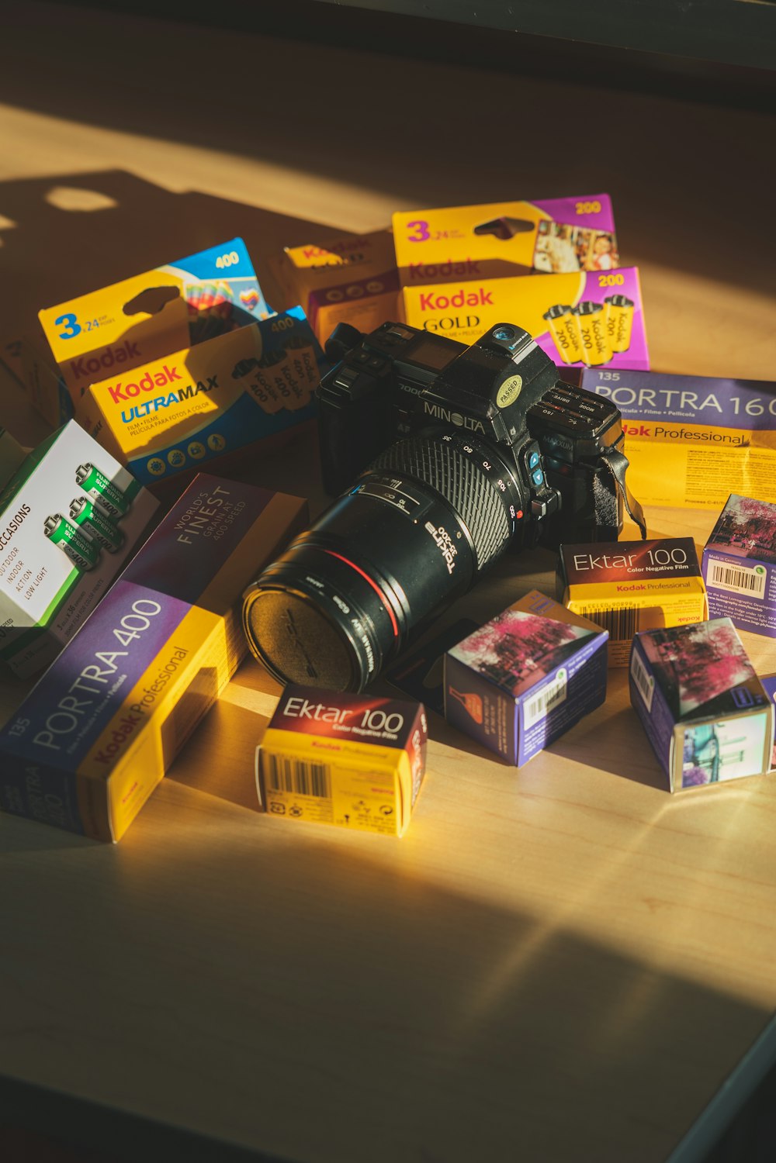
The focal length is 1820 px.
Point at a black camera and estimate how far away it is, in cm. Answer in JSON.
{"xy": [431, 491], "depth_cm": 68.5}
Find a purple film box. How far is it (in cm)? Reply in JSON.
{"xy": [526, 678], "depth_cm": 64.4}
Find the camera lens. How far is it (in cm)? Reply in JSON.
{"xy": [383, 562], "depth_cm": 66.3}
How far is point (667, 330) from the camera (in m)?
0.86
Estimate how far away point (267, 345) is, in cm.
77.4
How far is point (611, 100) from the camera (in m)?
1.01
